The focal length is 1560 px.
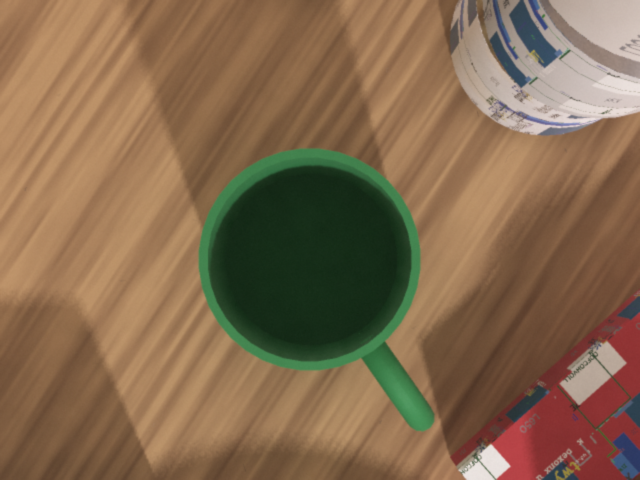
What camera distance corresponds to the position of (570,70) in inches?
16.65

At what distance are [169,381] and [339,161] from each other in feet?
0.470

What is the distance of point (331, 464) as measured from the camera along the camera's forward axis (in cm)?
60.8

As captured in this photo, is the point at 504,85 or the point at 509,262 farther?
the point at 509,262

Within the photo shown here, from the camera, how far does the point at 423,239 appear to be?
1.999ft

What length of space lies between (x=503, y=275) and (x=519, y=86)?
0.130 m

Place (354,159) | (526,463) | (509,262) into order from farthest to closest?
(509,262), (526,463), (354,159)

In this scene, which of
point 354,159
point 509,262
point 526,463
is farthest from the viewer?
point 509,262

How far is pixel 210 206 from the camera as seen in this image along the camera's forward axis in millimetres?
609

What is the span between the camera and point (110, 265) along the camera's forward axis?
23.98 inches

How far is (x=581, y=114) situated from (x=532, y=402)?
130 millimetres

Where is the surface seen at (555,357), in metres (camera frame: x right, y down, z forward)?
(0.092, 0.046, 0.609)

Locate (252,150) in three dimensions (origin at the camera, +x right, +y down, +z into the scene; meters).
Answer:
(-0.026, -0.035, 0.610)

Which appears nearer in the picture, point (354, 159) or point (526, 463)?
point (354, 159)

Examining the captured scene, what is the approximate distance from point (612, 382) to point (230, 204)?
155 mm

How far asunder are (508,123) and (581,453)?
0.127 m

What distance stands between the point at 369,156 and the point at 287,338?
0.078m

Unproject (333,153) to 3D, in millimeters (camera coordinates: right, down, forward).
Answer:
(4, -28, 510)

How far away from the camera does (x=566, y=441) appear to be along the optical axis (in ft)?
1.869

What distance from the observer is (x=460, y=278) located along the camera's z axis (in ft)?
1.998

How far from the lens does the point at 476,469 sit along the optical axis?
569mm

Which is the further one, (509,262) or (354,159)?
(509,262)

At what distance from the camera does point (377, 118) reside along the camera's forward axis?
0.610m
